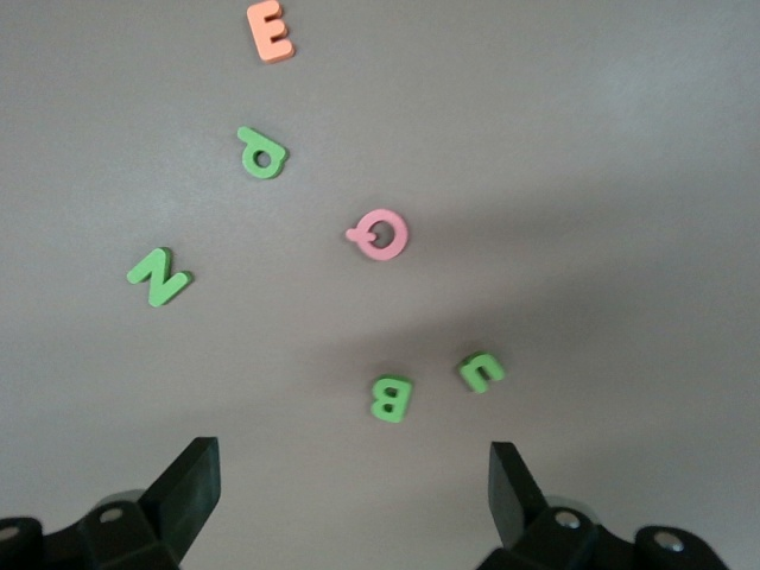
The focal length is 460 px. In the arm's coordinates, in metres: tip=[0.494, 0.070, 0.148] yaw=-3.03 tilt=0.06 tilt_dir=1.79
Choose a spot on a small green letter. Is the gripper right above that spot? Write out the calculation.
Small green letter: pixel (392, 391)
Going straight down, the gripper lands at: (367, 346)
Offset right in the image ≈ 0.016 m
Offset up in the image ≈ -0.034 m
Image right, in the arm's axes = (cos(yaw), sin(yaw)) = (cos(-3.03), sin(-3.03)) = (-0.994, -0.111)
Image up, in the arm's axes = (-sin(yaw), cos(yaw)) = (0.111, -0.994)
Move = offset right × image right + offset up × image up = 0.016 × (-0.994, -0.111) + (-0.034) × (0.111, -0.994) = (-0.020, 0.032) m
Goal = tip + move = (0.494, 0.070) + (-0.020, 0.032) = (0.474, 0.102) m
Length of the move = √((-0.020)² + 0.032²) = 0.038 m
Lined up (within 0.02 m)? 0.038 ≥ 0.02, so no
